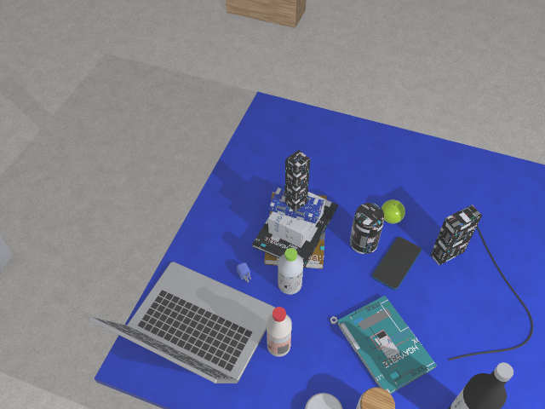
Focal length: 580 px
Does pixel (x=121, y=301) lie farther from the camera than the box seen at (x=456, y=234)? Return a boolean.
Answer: True
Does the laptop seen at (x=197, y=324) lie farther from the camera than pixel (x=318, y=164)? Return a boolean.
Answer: False
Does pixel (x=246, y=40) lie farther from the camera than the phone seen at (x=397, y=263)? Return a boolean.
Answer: True
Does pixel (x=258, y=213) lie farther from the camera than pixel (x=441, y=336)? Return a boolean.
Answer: True
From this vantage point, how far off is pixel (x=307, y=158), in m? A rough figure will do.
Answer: 1.4
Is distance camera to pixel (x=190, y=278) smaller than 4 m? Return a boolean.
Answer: True
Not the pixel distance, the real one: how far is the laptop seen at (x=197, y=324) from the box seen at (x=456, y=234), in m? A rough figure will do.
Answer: 0.7
